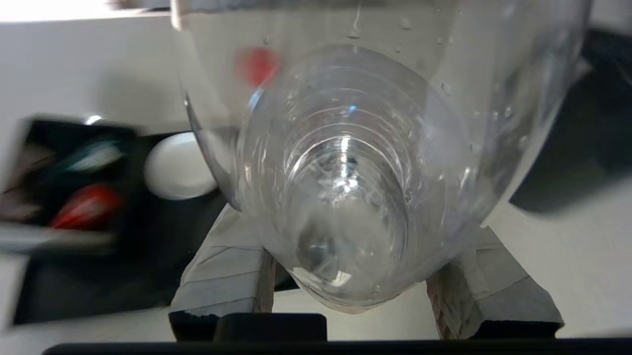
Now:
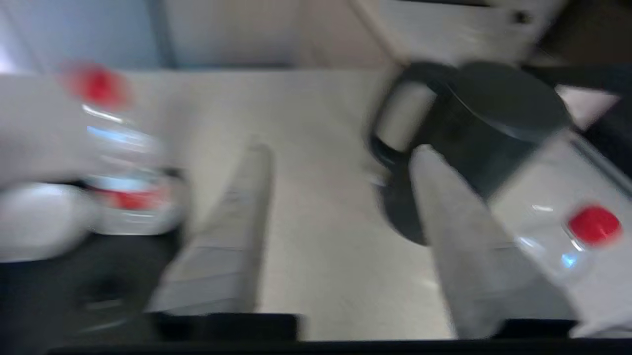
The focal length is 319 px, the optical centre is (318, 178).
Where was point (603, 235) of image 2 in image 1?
out of view
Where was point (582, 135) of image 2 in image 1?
out of view
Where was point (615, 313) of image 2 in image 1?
out of view
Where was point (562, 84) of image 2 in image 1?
out of view
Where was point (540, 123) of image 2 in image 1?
out of view
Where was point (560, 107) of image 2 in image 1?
out of view
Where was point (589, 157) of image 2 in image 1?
out of view
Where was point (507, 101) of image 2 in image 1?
out of view
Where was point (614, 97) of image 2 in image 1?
out of view
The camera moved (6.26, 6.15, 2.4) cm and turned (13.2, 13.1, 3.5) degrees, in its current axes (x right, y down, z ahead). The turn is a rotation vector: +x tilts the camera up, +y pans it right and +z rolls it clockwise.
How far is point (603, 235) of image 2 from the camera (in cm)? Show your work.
In image 1: out of view, so can't triangulate
Depth ~ 23.7 cm
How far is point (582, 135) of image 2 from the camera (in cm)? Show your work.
In image 1: out of view, so can't triangulate
Depth ~ 55.5 cm
